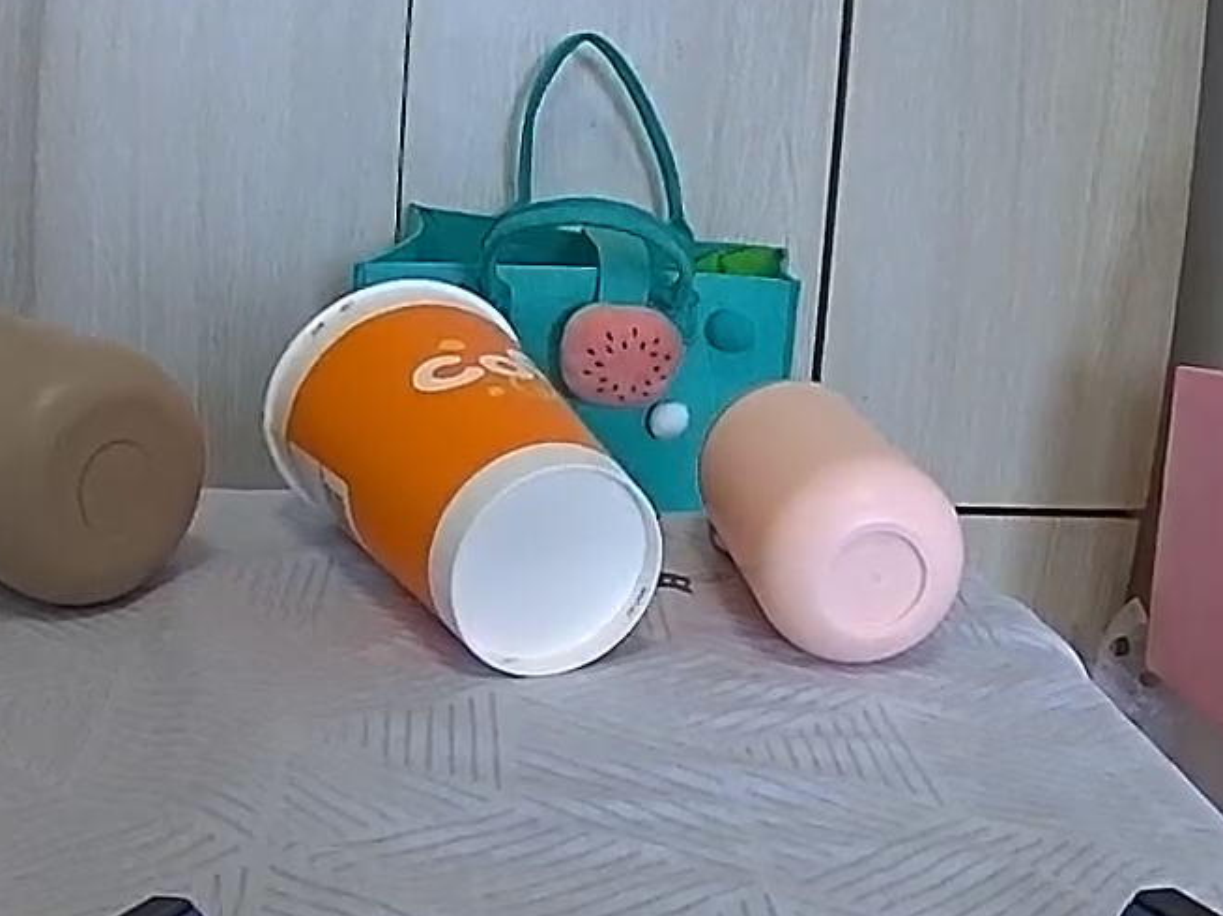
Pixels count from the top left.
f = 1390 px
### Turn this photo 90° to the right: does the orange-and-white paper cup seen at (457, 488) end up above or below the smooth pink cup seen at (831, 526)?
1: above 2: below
1: above

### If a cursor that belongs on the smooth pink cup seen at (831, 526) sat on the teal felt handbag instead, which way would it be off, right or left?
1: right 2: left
2: left

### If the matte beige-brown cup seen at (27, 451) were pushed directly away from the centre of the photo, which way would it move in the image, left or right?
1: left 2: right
1: left

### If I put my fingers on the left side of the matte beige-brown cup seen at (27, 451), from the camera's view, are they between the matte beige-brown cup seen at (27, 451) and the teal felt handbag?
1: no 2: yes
1: no

